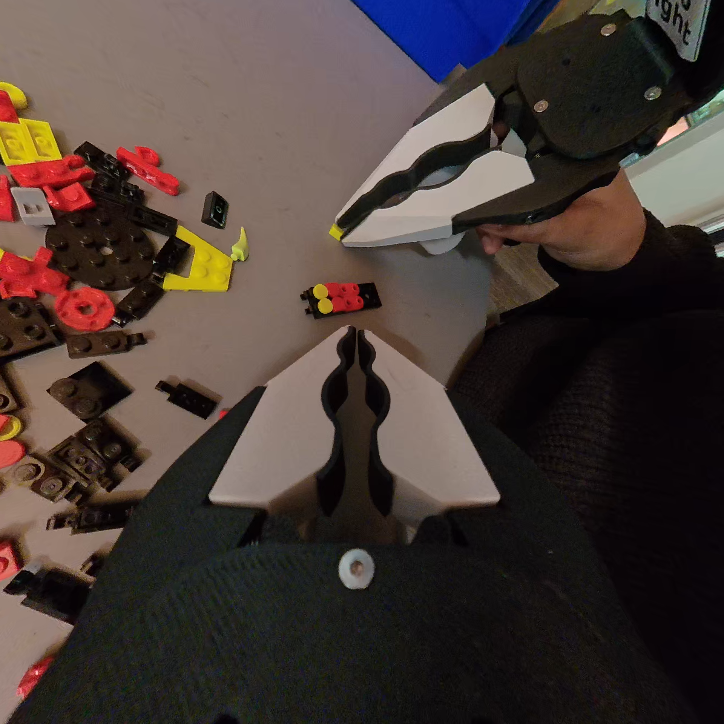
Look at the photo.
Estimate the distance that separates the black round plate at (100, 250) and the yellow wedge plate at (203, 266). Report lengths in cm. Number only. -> 3.6
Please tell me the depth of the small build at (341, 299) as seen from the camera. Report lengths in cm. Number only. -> 16.8
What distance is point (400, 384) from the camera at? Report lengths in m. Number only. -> 0.098
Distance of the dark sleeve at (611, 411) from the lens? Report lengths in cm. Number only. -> 16.4
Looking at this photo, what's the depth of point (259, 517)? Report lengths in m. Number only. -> 0.062
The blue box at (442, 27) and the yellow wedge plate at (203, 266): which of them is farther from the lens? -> blue box
